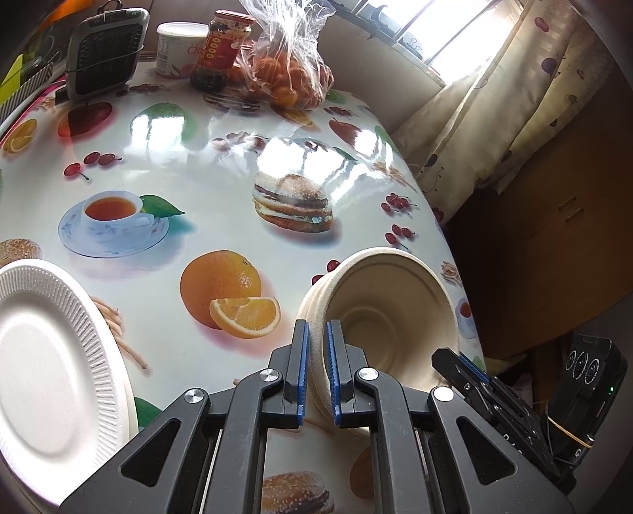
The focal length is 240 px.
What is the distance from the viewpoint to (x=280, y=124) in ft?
1.040

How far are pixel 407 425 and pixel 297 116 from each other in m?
0.422

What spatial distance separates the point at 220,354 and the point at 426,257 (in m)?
0.302

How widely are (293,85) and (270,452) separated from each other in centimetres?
46.8

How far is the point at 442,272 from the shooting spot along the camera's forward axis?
1.106ft

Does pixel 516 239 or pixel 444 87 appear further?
pixel 516 239

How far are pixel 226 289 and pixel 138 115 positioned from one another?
0.830ft

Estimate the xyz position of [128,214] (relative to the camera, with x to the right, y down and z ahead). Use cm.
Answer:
(-15.6, -4.2, 15.7)

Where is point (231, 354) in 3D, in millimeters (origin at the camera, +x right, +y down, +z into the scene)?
(-59, 64, 159)

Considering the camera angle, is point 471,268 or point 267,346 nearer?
point 267,346

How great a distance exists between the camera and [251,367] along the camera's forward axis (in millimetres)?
162

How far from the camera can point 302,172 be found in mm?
286

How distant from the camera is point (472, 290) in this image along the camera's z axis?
85.2 cm

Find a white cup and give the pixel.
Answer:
(178, 47)

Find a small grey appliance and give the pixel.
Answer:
(105, 51)

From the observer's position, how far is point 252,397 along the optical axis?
0.068 meters

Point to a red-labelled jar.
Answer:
(223,47)

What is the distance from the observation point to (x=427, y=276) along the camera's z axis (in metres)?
0.177

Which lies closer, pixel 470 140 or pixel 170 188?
pixel 170 188

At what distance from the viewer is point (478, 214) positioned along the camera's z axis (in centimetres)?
83.8
